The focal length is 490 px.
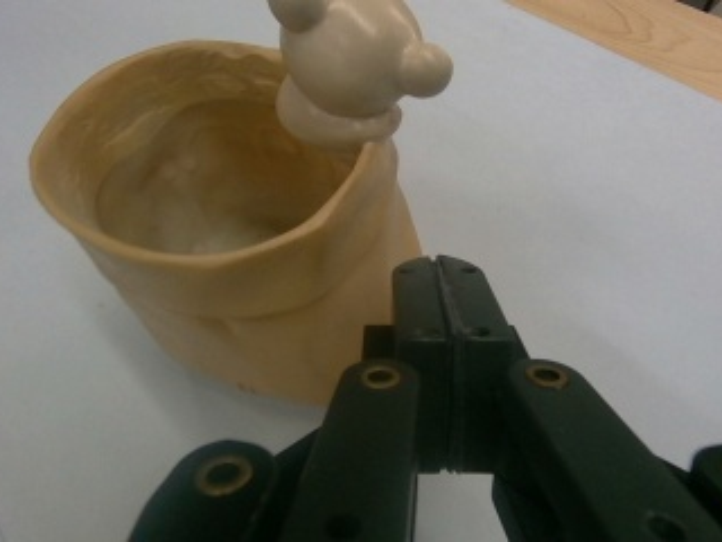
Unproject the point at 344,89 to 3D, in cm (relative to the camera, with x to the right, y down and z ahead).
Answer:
(-0.3, -3.3, 9.0)

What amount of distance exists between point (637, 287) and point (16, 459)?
7.97 inches

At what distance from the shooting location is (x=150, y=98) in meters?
0.130

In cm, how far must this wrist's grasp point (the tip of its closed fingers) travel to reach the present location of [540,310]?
6.5

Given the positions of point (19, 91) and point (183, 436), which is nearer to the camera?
point (183, 436)

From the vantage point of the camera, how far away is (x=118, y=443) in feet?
0.495

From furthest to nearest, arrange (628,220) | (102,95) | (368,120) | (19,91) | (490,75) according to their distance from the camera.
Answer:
1. (19,91)
2. (490,75)
3. (628,220)
4. (102,95)
5. (368,120)

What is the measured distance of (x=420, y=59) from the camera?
0.073 meters

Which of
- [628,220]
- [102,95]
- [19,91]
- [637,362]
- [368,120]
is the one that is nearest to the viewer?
[368,120]

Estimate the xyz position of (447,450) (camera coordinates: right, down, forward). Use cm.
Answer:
(1.4, 2.9, 7.8)

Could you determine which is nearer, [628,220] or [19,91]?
[628,220]

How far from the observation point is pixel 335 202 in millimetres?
91

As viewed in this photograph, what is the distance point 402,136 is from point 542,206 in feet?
0.218

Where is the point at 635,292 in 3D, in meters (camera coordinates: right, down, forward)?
(0.092, 0.007, 0.160)

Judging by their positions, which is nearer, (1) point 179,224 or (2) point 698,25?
(1) point 179,224

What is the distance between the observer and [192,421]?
15.2cm

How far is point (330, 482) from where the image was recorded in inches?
2.05

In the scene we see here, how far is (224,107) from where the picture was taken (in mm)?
140

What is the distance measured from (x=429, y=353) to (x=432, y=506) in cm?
7.5

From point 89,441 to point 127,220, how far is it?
70mm

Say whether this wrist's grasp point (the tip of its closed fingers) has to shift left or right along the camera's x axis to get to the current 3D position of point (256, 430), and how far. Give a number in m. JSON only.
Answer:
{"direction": "left", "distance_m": 0.047}

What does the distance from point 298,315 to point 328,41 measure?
0.056 metres

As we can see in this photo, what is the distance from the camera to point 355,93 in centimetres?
9.4

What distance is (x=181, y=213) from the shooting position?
15.3 cm

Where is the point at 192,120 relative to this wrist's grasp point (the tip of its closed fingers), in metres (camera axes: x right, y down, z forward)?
(-0.062, -0.049, 0.029)

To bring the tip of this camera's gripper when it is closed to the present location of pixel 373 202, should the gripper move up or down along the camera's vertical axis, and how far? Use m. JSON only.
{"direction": "up", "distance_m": 0.021}
